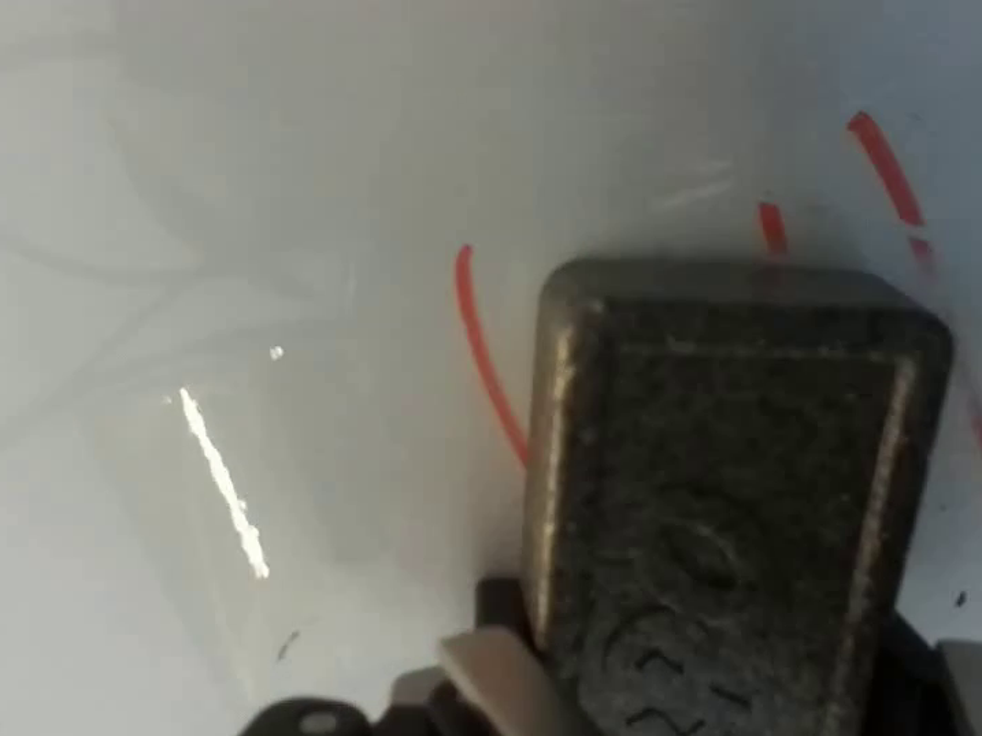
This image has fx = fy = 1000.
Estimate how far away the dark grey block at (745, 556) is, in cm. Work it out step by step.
Actual size ≈ 5.2 cm
Edges: (525, 513), (897, 587)
Apparent size = √((897 - 525)² + (587 - 513)²) = 379 px
Distance from the camera = focal length × actual size / apparent size = 1000 × 5.2 / 379 = 13.7 cm
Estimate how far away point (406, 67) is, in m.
0.132
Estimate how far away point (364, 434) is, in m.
0.153
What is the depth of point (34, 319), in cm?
14.0
